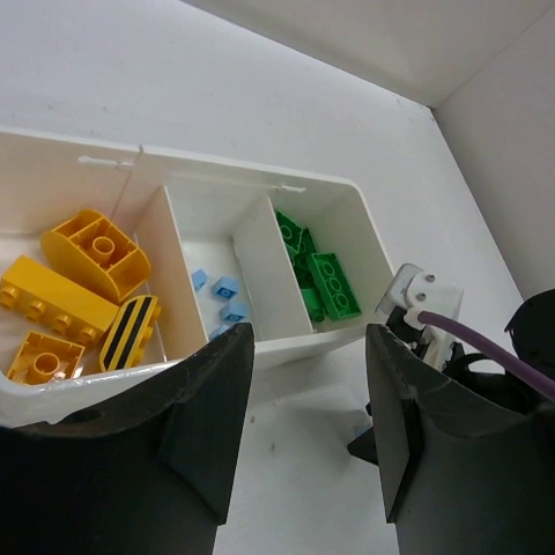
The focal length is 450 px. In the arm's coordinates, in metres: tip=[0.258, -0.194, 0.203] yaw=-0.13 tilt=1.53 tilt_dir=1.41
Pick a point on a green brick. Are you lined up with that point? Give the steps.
Green brick: pixel (328, 278)
Where the gripper would land, going straight down: (130, 462)
Error right in the picture ≈ 0.122 m
Error up in the picture ≈ 0.170 m
Picture right, in the arm's axes = (cos(yaw), sin(yaw)) = (cos(-0.13), sin(-0.13)) = (0.992, -0.130)
Picture up, in the arm's axes = (-sin(yaw), cos(yaw)) = (0.130, 0.992)
Move = error right × picture right + error up × picture up = 0.122 × (0.992, -0.130) + 0.170 × (0.130, 0.992) = (0.143, 0.153) m
Goal = tip + move = (0.258, -0.194) + (0.143, 0.153) = (0.401, -0.041) m
Distance to move = √(0.143² + 0.153²) = 0.209 m
Lined up (within 0.02 m)? 0.209 ≥ 0.02, so no
